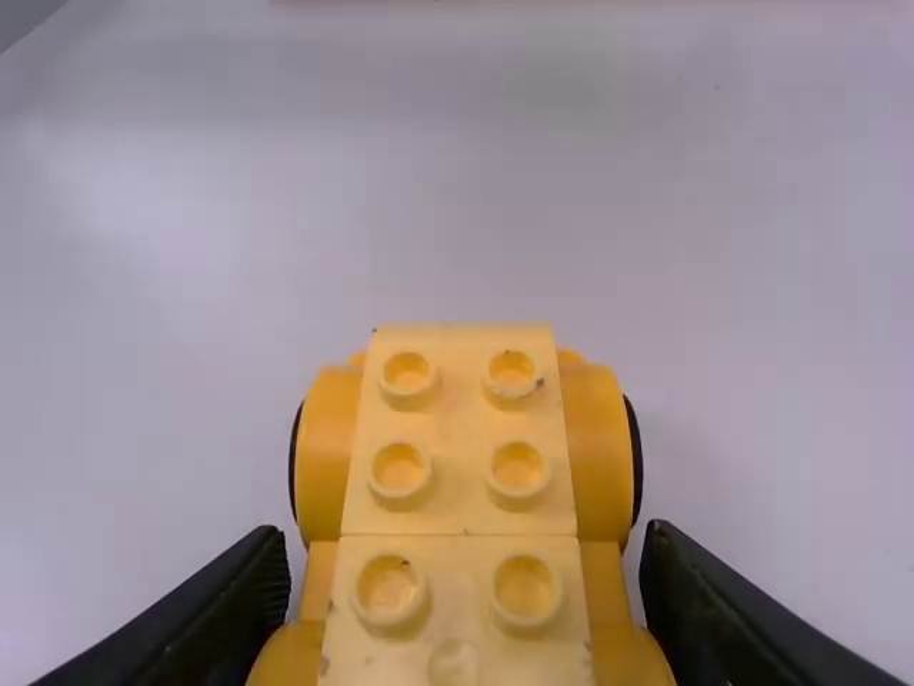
> How much should the hand move in the plane perpendicular to the gripper's axis to point right at the block @ x=459, y=442? No need to be exact.
Jog 1 mm left and 30 mm up.
> How far off is the block @ x=459, y=442 from whoever took this picture? No need to be exact.
The camera is 73 mm from the block @ x=459, y=442.
